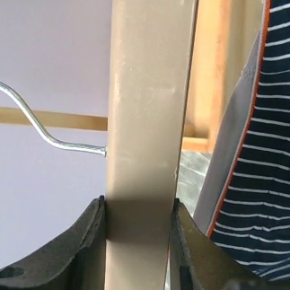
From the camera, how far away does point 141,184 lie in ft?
0.43

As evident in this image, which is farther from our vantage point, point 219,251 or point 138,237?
point 138,237

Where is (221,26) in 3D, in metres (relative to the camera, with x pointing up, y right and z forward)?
(0.130, 0.084, 0.391)

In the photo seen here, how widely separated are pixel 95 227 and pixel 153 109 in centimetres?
4.4

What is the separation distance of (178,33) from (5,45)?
476 millimetres

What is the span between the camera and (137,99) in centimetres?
12.3

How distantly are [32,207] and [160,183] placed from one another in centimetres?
47.0

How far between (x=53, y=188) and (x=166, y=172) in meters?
0.47

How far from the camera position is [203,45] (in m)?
0.48

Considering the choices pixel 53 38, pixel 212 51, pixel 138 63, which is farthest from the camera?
pixel 53 38

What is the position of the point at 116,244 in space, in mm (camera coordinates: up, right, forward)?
(-40, -11, 139)

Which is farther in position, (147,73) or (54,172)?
(54,172)

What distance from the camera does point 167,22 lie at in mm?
114

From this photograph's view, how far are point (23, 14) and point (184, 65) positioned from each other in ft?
1.61

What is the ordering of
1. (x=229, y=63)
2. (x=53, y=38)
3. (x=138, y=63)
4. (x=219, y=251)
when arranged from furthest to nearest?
(x=53, y=38) → (x=229, y=63) → (x=138, y=63) → (x=219, y=251)

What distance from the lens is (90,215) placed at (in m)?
0.12

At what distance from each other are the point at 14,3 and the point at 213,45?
0.974ft

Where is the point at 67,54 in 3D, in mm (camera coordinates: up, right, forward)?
(143, -122, 573)

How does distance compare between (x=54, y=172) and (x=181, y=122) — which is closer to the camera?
(x=181, y=122)

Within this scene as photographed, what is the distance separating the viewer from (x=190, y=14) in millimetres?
113

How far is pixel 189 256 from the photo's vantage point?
86 mm

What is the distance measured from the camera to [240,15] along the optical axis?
0.39 m

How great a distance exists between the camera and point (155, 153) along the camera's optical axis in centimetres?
12.7
